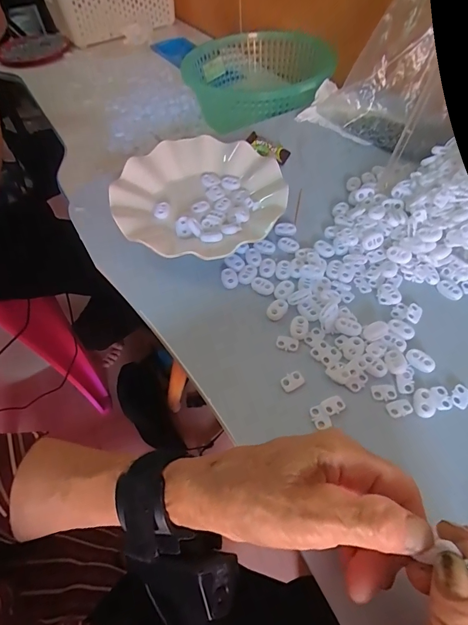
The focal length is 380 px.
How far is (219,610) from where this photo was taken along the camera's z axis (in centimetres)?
20.4

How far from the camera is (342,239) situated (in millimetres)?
368

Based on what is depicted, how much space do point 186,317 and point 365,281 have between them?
17.1cm

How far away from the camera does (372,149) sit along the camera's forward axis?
1.515 ft

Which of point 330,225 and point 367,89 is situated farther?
point 367,89

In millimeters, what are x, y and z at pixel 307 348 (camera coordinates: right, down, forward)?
(60, 30, 311)

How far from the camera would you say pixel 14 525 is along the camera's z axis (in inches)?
9.45

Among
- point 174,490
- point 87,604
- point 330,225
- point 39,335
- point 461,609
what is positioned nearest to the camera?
point 461,609

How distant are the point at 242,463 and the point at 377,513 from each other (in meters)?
0.066

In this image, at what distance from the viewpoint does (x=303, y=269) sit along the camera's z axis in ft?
1.136

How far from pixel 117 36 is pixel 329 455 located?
101.1 centimetres

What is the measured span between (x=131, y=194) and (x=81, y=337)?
2.090 ft

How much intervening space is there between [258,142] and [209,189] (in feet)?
0.300

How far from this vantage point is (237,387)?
0.449 metres

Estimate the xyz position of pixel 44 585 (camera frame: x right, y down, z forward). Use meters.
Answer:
(-0.145, 0.208, 0.288)

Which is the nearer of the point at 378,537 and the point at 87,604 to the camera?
the point at 378,537

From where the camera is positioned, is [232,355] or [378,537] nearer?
[378,537]

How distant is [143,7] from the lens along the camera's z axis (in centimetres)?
76.4

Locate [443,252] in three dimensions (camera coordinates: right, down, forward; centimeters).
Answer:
(19.4, -5.6, 34.9)

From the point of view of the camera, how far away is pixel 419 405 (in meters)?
0.275

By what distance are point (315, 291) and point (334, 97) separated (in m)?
0.294

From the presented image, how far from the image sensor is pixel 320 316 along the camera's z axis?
1.052ft

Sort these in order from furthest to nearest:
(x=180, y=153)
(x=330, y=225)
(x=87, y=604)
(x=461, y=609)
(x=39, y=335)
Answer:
(x=39, y=335) → (x=180, y=153) → (x=330, y=225) → (x=87, y=604) → (x=461, y=609)
